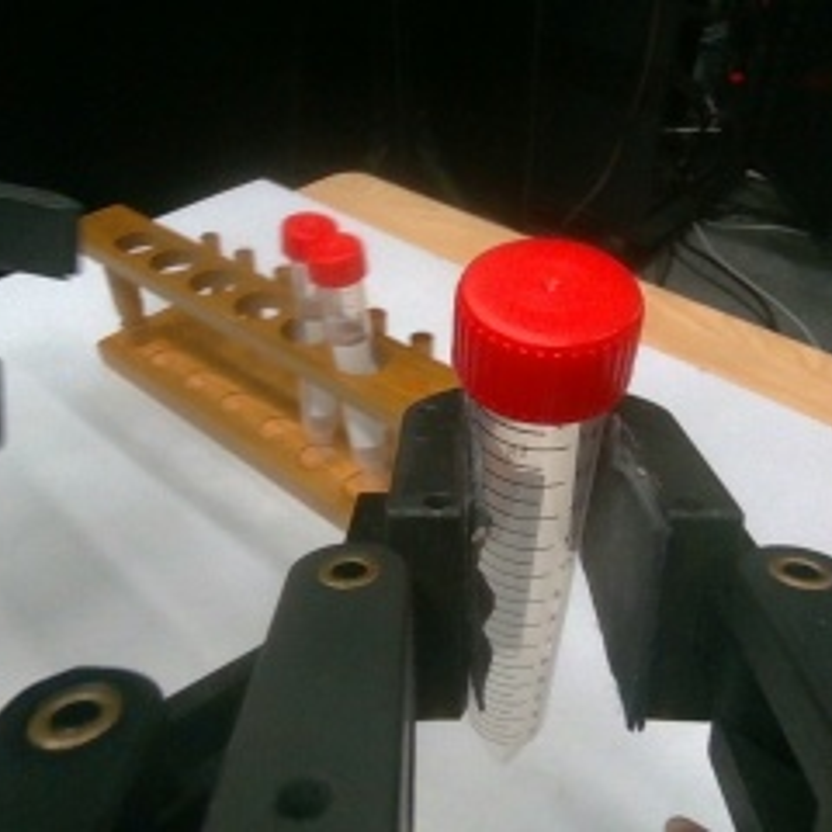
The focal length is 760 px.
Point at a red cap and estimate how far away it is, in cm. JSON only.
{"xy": [546, 320], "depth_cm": 6.8}
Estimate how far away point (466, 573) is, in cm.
7.5
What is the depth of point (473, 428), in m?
0.079
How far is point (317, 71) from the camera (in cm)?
152.4
